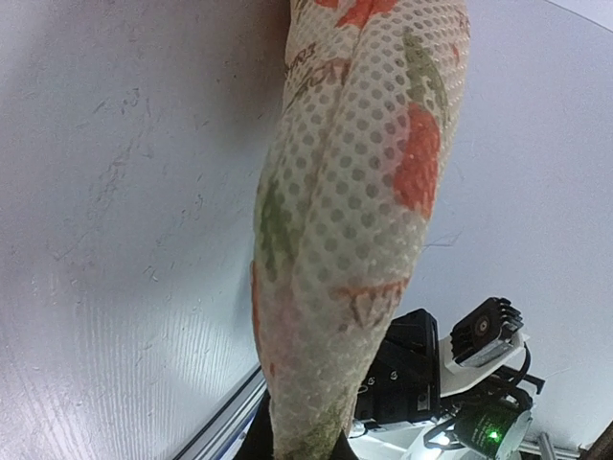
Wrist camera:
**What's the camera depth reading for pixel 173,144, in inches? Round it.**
5

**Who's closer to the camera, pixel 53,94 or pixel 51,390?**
pixel 53,94

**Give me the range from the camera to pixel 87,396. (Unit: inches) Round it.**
4

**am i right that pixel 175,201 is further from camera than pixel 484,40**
No.

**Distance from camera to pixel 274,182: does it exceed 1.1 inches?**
Yes.

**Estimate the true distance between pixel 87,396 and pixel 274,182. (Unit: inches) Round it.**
5

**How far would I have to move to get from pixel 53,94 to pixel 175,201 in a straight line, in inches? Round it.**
3

